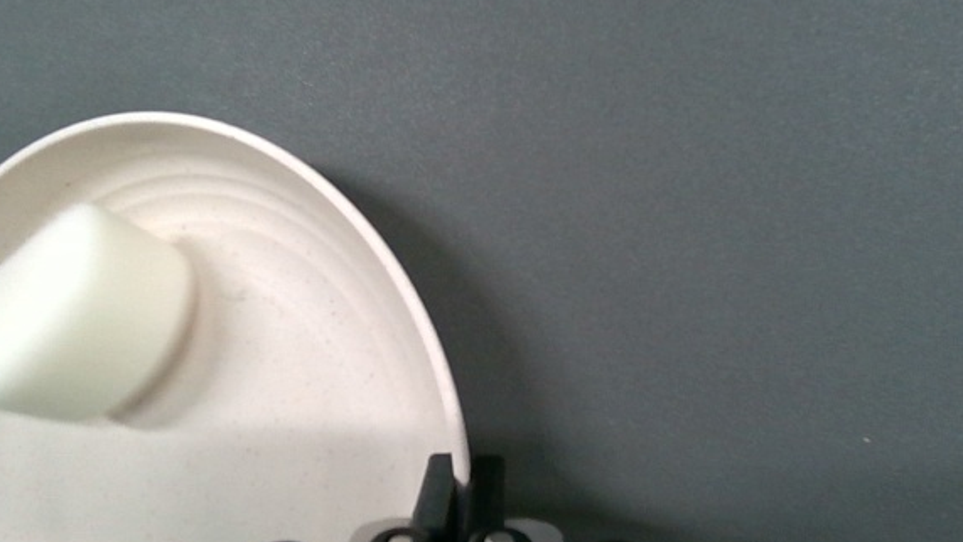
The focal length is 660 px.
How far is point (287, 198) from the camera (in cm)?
17.5
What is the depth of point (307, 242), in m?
0.177
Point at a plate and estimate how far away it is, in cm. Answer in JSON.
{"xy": [289, 473], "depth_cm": 18.3}
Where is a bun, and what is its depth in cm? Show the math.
Pixel: (68, 313)
Opposite edges: (3, 262), (136, 394)
Size in pixels = √((136 − 3)² + (394 − 262)²) = 187 px
Actual size ≈ 5.0 cm
Distance from the camera = focal length × actual size / size in pixels = 660 × 5.0 / 187 = 17.6 cm
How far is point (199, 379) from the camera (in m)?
0.190
